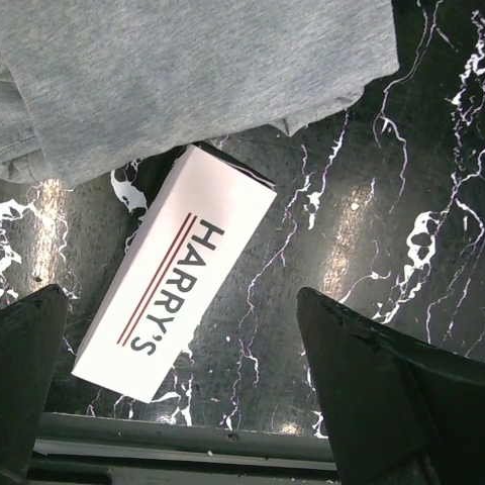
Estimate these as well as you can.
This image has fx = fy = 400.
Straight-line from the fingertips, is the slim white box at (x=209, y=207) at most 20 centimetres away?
yes

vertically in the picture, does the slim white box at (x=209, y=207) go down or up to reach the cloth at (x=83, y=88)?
up

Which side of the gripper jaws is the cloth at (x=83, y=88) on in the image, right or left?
left

